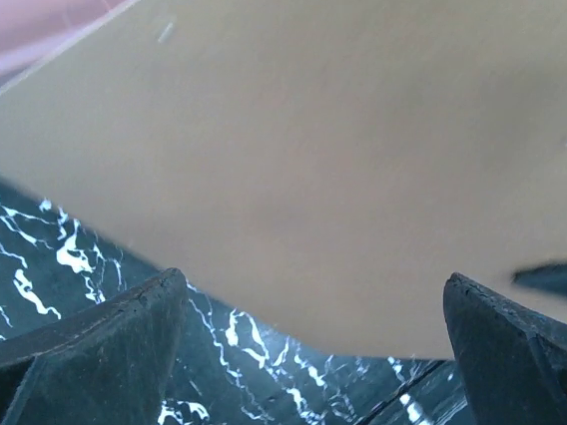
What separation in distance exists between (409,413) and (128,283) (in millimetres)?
395

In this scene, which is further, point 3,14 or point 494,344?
point 3,14

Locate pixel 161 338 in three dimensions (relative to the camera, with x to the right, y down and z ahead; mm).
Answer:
(-35, 37, 128)

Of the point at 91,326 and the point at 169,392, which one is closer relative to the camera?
the point at 91,326

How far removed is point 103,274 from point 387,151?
15.58 inches

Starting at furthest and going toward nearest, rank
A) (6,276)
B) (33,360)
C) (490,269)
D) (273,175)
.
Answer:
(6,276) → (490,269) → (273,175) → (33,360)

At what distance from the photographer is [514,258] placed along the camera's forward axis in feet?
0.741

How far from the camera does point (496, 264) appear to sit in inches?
9.19

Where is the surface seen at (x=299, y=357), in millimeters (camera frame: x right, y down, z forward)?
(21, 179, 527)

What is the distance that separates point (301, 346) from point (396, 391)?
148 millimetres

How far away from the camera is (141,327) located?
0.372 feet

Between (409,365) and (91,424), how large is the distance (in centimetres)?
54.0

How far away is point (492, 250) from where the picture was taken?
225 mm

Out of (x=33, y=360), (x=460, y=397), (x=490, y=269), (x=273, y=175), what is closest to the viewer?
(x=33, y=360)

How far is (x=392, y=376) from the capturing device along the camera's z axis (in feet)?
1.816

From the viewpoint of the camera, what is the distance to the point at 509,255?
22.5cm

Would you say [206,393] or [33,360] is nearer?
[33,360]

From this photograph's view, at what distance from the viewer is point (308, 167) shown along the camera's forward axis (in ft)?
0.663

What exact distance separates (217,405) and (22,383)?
0.474 meters

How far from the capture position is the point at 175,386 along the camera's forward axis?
1.612ft

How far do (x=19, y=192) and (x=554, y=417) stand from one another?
1.701ft

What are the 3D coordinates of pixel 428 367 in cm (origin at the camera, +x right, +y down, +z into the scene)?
(19.8, 21.2, 56.6)

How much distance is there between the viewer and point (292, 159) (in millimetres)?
199
